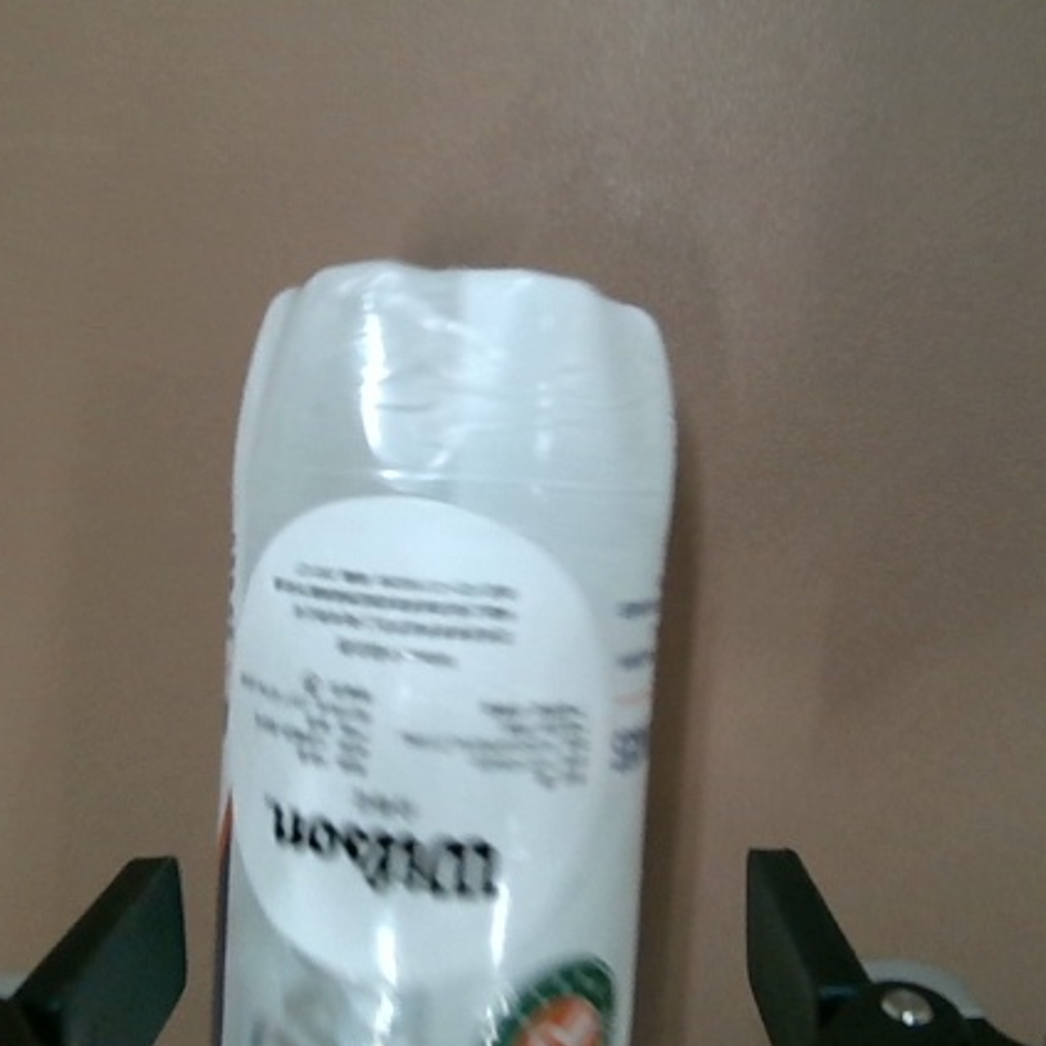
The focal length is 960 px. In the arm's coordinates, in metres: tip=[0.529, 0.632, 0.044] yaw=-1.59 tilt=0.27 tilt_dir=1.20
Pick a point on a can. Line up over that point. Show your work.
Can: pixel (448, 666)
Spot straight below the gripper: (464, 869)
Offset right in the picture ~ 0.008 m
Offset up in the picture ~ 0.040 m
Picture right, in the arm's axes = (cos(yaw), sin(yaw)) = (cos(-1.59), sin(-1.59)) = (-0.019, -1.000)
Picture up, in the arm's axes = (-sin(yaw), cos(yaw)) = (1.000, -0.019)
Move = offset right * picture right + offset up * picture up = 0.008 * (-0.019, -1.000) + 0.040 * (1.000, -0.019) = (0.040, -0.009) m
New position = tip + move = (0.529, 0.632) + (0.040, -0.009) = (0.569, 0.623) m
Length of the move = sqrt(0.040**2 + (-0.009)**2) = 0.041 m
Lined up already (within 0.02 m)? 0.041 >= 0.02, so no
